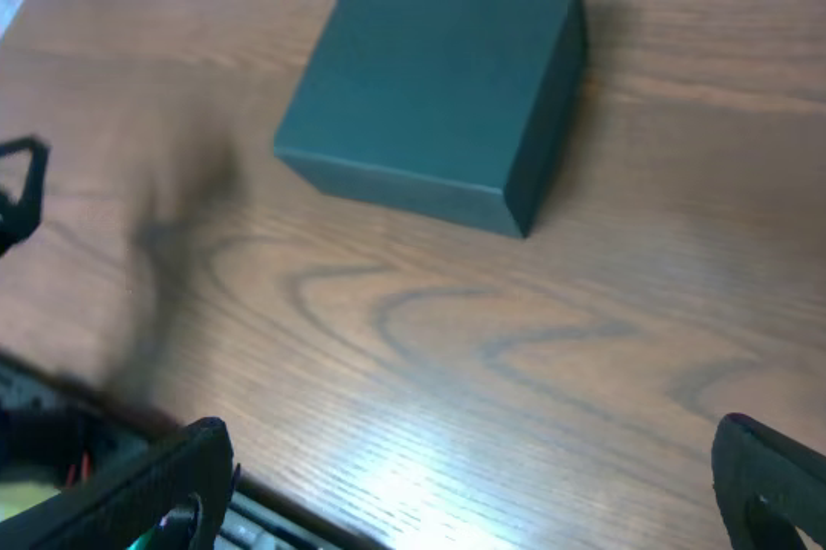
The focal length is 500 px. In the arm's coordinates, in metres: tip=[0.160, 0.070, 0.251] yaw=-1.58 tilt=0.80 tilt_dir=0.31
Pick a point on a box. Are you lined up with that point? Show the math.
Box: at (426, 92)
Going straight down, the gripper lands at: (588, 444)
Offset right in the picture ≈ -0.089 m
Offset up in the picture ≈ 0.236 m
Picture right, in the arm's axes = (cos(yaw), sin(yaw)) = (cos(-1.58), sin(-1.58)) = (-0.009, -1.000)
Picture up, in the arm's axes = (-sin(yaw), cos(yaw)) = (1.000, -0.009)
Move = offset right × picture right + offset up × picture up = -0.089 × (-0.009, -1.000) + 0.236 × (1.000, -0.009) = (0.237, 0.087) m
New position = tip + move = (0.160, 0.070) + (0.237, 0.087) = (0.397, 0.157) m
Distance to move = √(0.237² + 0.087²) = 0.252 m
Lined up (within 0.02 m)? 0.252 ≥ 0.02, so no
